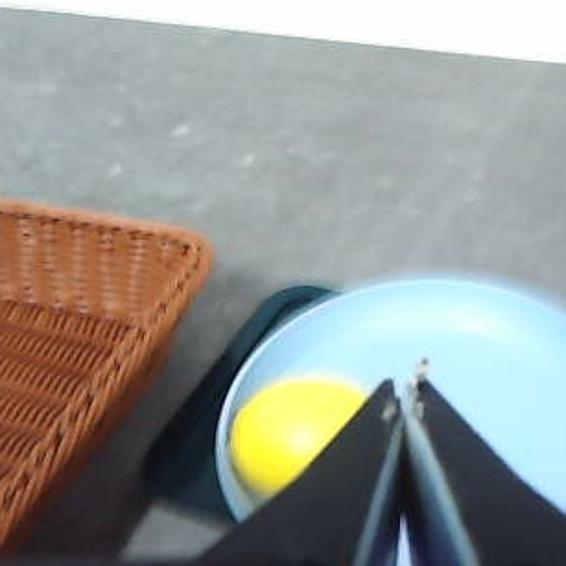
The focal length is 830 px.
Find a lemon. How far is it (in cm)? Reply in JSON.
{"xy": [284, 426], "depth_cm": 35.8}
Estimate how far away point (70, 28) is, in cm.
90.3
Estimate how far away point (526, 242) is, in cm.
54.9
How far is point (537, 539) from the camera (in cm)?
8.3
